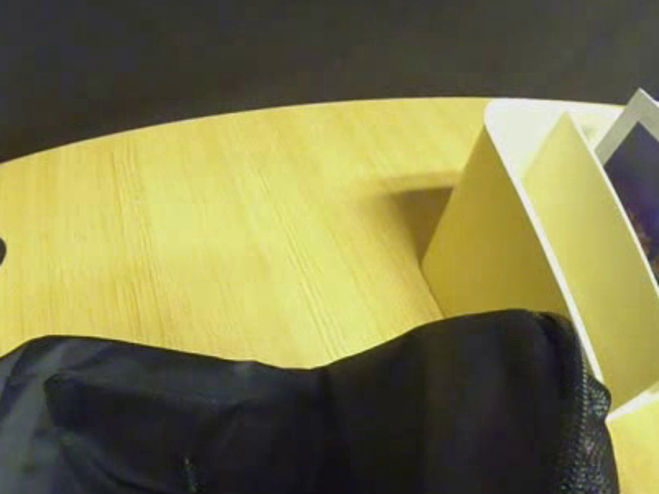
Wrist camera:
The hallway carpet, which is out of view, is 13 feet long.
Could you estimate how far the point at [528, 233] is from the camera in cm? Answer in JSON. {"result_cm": 31.7}
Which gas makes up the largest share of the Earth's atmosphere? Nitrogen.
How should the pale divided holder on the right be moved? It should be kept upright and lifted with steady support so that its contents do not fall out.
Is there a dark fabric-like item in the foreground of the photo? Yes, a dark fabric-like item is in the foreground.
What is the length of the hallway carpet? The hallway carpet is 13 feet long.
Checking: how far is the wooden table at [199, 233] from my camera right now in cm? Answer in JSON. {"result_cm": 47.6}
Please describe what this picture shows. The picture shows a light wooden surface with a curved edge, a pale open-topped holder with a divider on the right, a black fabric-like item in the foreground, and a dark background.
